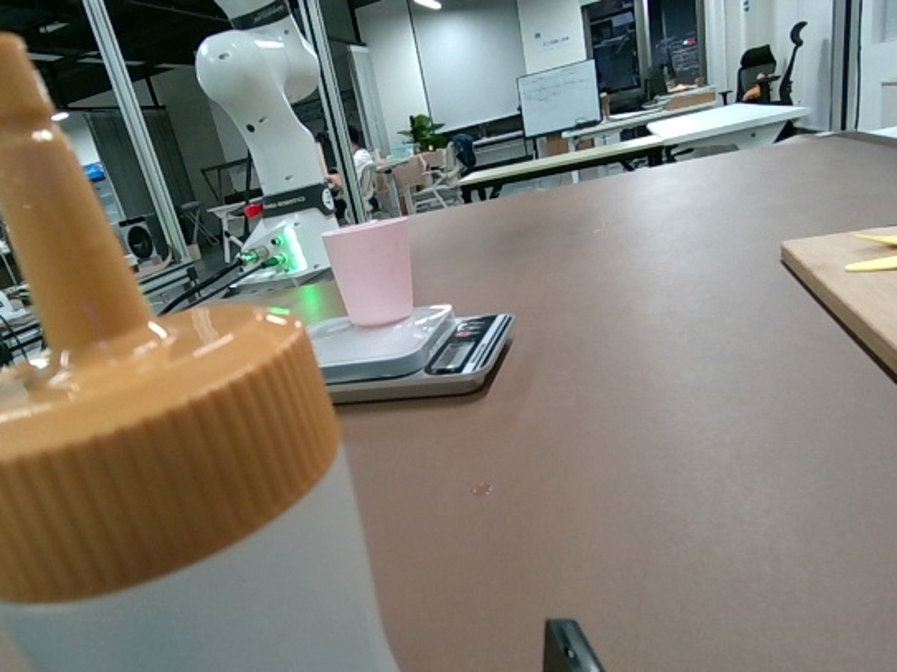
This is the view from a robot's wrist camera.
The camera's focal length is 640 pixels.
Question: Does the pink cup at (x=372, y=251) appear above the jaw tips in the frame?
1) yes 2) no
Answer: 1)

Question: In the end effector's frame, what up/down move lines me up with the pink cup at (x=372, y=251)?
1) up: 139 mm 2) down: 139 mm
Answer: 1)

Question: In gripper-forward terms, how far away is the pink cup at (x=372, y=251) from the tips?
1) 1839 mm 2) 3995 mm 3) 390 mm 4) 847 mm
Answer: 3)

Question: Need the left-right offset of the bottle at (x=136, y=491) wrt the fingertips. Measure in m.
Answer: Left: 0.018 m

